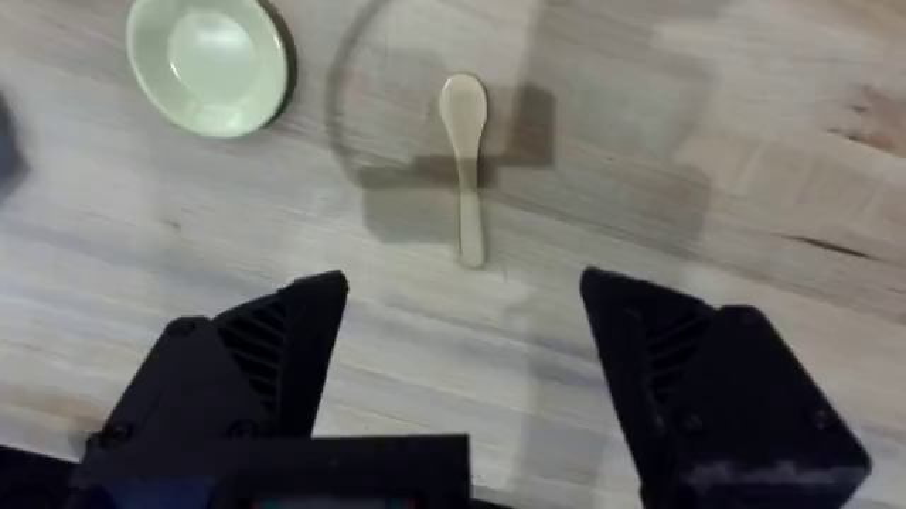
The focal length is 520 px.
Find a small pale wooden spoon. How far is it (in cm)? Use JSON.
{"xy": [463, 98], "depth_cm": 26.9}
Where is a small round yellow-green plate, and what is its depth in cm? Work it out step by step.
Location: (205, 48)
Opposite edges: (133, 68), (286, 68)
Size in pixels = 286 - 133 = 153 px
Physical size: about 7.8 cm
Depth = focal length * physical size / size in pixels = 520 * 7.8 / 153 = 26.5 cm
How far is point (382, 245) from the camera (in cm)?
31.2
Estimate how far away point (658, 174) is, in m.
0.286
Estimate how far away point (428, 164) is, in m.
0.289
